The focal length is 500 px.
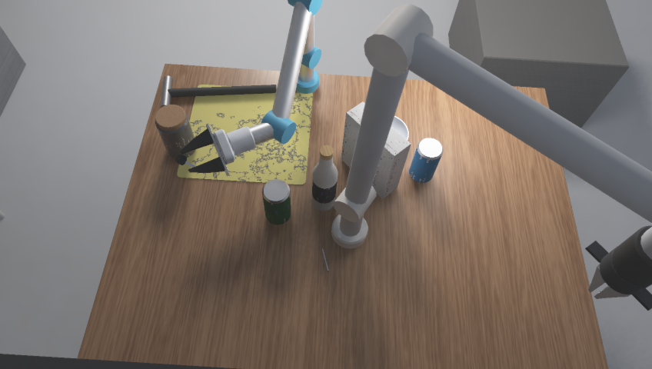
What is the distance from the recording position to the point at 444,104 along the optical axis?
4.842ft

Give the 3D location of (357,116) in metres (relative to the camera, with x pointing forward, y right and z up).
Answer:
(1.184, 0.074, 0.163)

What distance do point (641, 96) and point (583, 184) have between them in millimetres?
641

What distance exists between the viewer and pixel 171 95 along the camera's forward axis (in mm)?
1434

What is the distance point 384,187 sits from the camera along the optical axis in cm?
125.7

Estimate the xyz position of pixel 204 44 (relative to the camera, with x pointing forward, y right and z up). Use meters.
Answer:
(2.409, -0.589, 0.678)

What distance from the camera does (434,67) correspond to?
65.1 centimetres

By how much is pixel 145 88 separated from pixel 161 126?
45.44 inches

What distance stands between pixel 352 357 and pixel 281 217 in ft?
1.20

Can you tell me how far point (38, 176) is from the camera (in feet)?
6.57

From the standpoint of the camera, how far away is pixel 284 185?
46.19 inches

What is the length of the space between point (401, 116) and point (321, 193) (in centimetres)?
40.3

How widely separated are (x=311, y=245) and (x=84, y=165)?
50.05 inches

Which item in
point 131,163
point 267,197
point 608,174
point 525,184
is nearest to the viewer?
point 608,174

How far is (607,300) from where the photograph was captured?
5.981 feet

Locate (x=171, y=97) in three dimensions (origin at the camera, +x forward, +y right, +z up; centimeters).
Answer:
(144.5, -45.0, 25.4)

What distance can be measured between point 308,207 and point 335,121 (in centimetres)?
29.4

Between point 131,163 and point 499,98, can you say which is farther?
point 131,163

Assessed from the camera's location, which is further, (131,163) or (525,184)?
(131,163)

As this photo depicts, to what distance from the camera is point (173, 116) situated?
1.24 meters

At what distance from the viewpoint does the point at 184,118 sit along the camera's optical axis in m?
1.24

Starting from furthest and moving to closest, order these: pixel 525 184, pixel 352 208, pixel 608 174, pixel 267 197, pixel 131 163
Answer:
pixel 131 163, pixel 525 184, pixel 267 197, pixel 352 208, pixel 608 174
